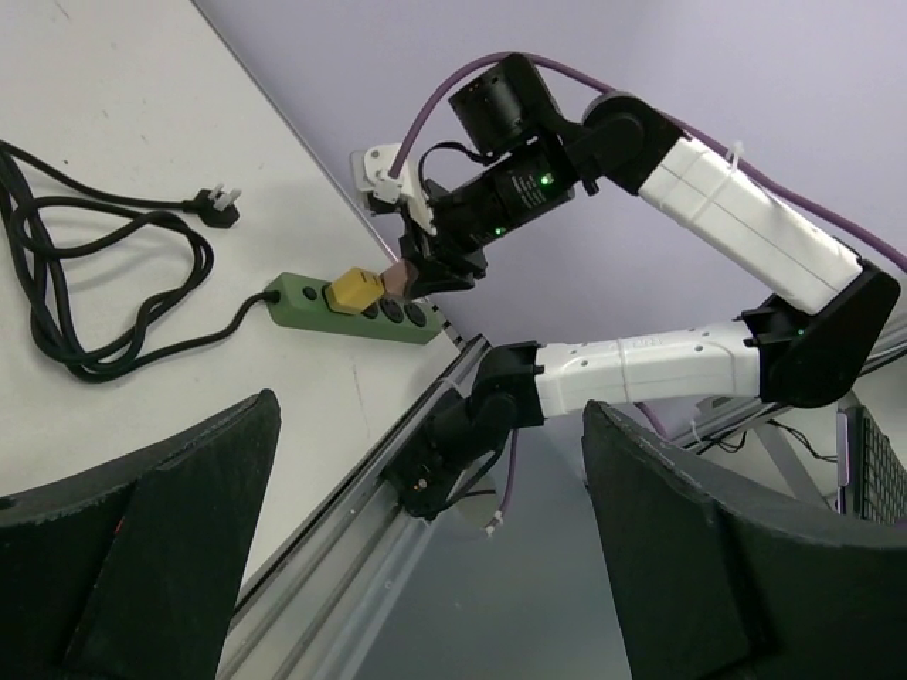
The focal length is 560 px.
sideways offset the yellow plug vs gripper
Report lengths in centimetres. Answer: 9.0 cm to the left
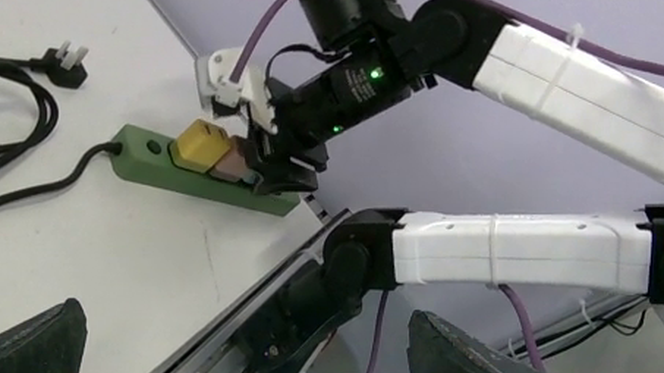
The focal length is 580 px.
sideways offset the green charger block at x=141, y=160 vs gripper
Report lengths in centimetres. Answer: 11.4 cm to the left
